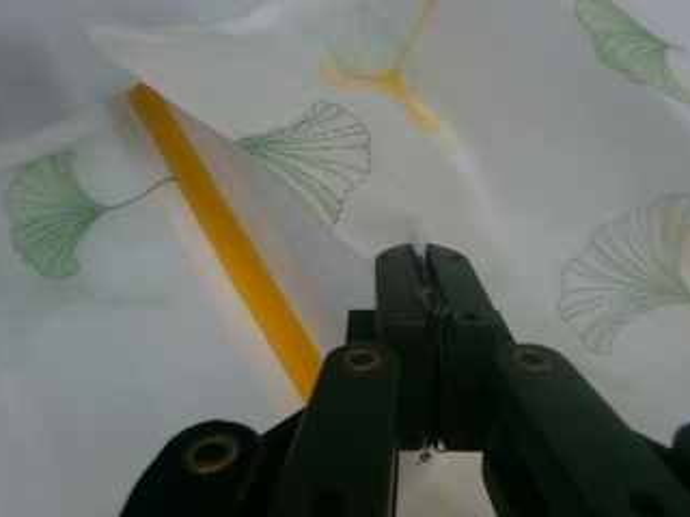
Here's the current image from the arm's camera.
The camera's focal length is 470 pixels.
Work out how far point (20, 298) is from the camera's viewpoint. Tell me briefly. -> The distance from the camera to point (20, 298) is 16.5cm.
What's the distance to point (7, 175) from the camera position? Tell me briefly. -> The depth of point (7, 175) is 18.9cm.
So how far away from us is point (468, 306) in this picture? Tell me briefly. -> From where the picture was taken, point (468, 306) is about 8.0cm away.
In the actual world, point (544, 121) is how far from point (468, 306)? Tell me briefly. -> The direct distance between point (544, 121) and point (468, 306) works out to 13.8cm.
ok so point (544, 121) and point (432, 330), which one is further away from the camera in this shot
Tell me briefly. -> Measured from the camera, the farther of point (544, 121) and point (432, 330) is point (544, 121).
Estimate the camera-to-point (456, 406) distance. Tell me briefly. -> The camera sees point (456, 406) at a depth of 7.7cm.
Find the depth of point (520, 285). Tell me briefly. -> The depth of point (520, 285) is 15.1cm.
